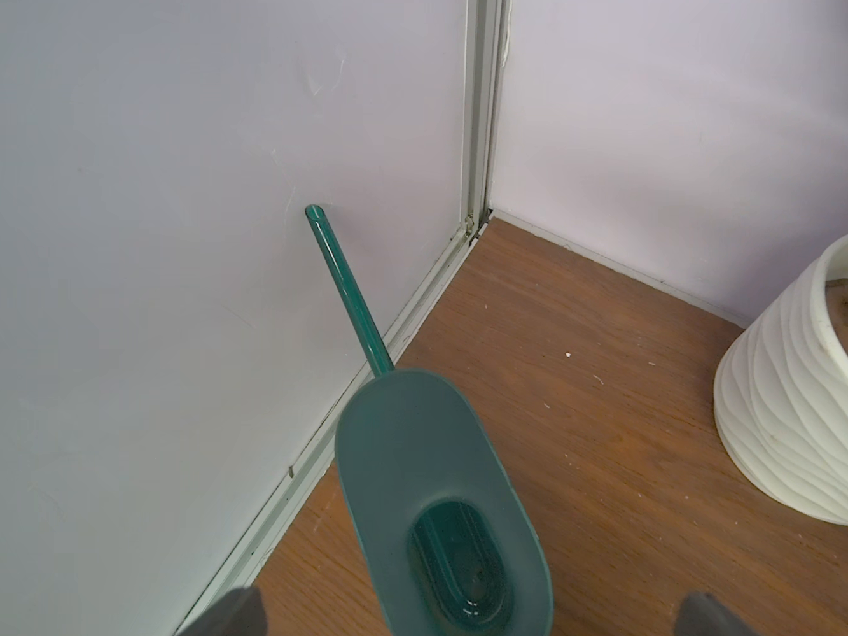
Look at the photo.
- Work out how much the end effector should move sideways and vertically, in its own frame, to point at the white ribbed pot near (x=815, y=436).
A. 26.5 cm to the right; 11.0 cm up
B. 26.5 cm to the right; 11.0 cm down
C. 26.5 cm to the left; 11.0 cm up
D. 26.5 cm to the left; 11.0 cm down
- B
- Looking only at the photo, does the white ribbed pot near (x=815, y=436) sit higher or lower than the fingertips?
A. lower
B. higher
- B
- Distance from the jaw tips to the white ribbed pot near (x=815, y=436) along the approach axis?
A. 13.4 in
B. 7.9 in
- B
